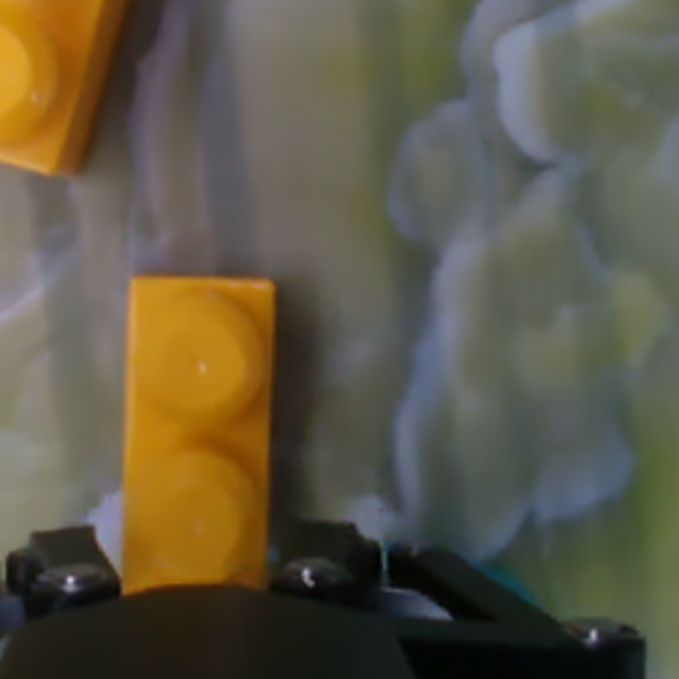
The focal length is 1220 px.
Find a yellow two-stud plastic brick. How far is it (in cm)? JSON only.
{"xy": [196, 425], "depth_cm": 24.1}
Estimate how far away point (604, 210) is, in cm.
28.1
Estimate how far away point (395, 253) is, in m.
0.281
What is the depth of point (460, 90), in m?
0.281
